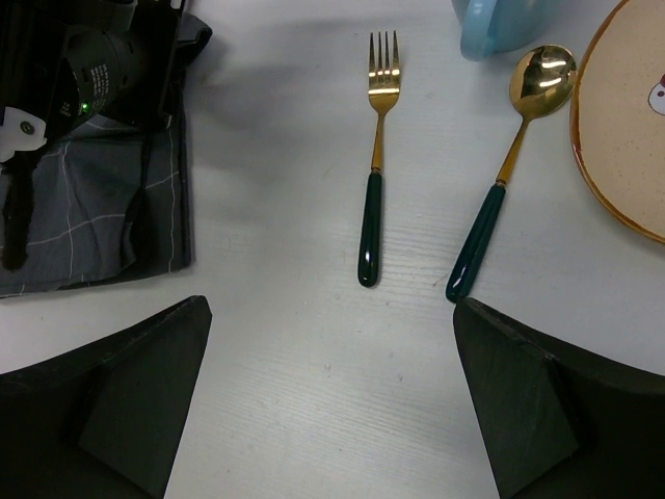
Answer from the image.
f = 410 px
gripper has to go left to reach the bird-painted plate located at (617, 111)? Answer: no
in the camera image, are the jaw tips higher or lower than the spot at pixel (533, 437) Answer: The jaw tips are higher in the camera image.
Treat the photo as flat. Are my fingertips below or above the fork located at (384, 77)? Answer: The fingertips appear below the fork located at (384, 77) in the photo.
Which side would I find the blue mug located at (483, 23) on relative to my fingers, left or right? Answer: Right for the blue mug located at (483, 23).
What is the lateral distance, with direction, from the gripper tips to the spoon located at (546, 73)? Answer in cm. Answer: Should be 14 cm to the right.
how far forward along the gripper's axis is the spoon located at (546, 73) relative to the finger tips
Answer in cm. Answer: 18 cm more.
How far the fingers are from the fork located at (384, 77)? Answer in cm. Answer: It's 23 cm.
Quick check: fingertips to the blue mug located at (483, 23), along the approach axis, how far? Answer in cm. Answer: Around 14 cm to go.
